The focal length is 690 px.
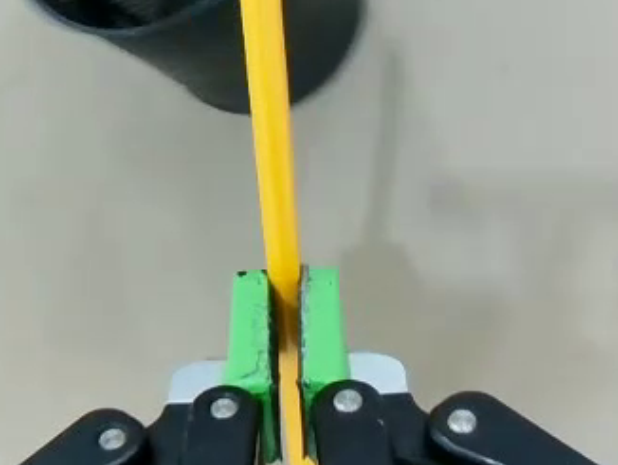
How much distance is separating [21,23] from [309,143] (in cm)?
14.1

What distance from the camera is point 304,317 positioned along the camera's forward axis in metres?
0.128

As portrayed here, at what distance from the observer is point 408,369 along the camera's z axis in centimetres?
23.2

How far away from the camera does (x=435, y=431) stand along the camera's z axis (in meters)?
0.096

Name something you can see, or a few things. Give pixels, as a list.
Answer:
- pencil [262, 74]

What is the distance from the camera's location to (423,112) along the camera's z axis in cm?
23.2

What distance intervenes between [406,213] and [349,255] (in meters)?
0.024

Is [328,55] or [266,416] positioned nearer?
[266,416]

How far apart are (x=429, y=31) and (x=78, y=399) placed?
195mm

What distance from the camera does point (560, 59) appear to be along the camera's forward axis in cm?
22.1

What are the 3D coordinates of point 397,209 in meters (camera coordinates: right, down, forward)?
(0.030, -0.008, 0.234)

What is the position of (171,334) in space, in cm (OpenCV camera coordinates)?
(-5.1, 3.9, 25.2)

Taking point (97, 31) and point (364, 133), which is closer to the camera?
point (97, 31)

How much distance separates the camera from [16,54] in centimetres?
27.2

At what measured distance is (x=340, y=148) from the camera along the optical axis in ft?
0.784

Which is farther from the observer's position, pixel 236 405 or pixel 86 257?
pixel 86 257

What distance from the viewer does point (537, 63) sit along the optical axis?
0.223 meters

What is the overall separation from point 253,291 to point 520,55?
14.2 centimetres
